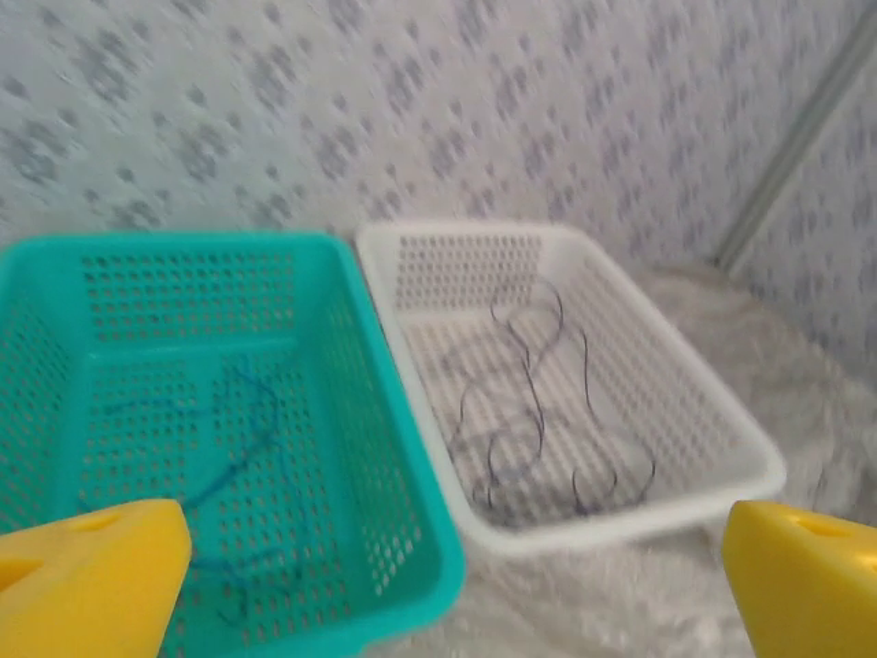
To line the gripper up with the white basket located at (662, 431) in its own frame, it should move 18.8 cm right and 21.4 cm down.
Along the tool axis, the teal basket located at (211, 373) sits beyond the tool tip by 34.2 cm.
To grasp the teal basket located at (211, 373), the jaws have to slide left.
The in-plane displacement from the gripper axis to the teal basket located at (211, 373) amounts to 21.3 cm left and 16.8 cm down.
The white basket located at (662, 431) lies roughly 43.1 cm from the fingertips.
